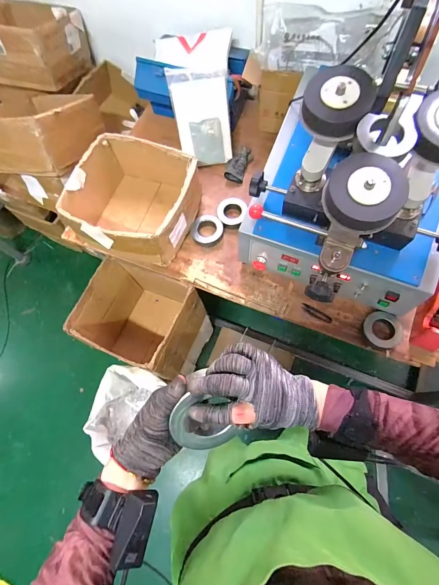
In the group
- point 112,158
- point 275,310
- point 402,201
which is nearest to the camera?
point 402,201

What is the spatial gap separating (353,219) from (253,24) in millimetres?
856

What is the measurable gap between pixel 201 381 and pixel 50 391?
150.4 centimetres

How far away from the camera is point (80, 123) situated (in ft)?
3.46

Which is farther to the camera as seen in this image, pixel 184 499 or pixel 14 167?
pixel 14 167

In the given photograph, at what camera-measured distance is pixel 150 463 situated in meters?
0.33

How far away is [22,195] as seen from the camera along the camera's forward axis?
1.35 m

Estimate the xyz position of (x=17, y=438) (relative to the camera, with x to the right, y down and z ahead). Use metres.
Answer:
(-0.975, 0.712, 1.398)

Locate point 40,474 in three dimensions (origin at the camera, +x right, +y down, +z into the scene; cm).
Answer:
(-84.7, 86.7, 136.0)

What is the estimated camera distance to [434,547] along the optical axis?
1.06 meters

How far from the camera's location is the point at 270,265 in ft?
2.76

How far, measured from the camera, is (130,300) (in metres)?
1.19

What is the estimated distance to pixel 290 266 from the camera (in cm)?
82.0

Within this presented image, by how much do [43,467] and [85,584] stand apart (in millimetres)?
1407

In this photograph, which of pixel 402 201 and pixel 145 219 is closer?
pixel 402 201

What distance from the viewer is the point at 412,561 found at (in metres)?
0.21

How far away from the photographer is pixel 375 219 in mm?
503

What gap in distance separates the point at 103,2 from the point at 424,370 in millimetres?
2029

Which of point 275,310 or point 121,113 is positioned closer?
point 275,310

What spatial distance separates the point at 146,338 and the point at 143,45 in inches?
47.40

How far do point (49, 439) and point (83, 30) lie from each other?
177.8 cm

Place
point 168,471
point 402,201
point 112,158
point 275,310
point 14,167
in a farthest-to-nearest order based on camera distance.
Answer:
point 168,471
point 14,167
point 112,158
point 275,310
point 402,201

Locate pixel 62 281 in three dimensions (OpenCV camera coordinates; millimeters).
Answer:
(-891, -58, 1690)
